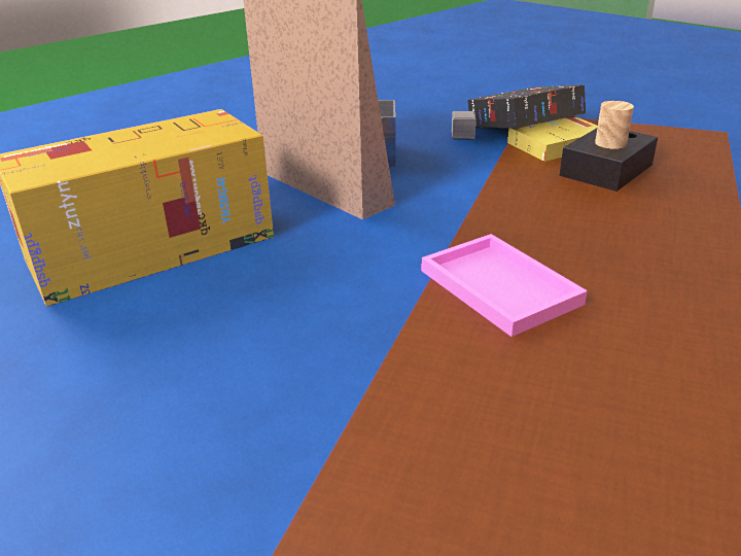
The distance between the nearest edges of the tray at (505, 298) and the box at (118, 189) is 12.4 centimetres.
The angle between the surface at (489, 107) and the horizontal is 90 deg.
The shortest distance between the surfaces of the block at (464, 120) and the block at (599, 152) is 11.2 centimetres.
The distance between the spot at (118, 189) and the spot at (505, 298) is 26.3 centimetres.
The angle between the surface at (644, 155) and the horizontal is 90 deg.
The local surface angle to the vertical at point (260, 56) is 0 deg.
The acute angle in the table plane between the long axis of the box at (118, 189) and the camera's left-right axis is 33 deg.
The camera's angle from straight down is 58 deg.
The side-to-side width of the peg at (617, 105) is 2.7 centimetres.
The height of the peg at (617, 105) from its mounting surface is 3.5 centimetres.
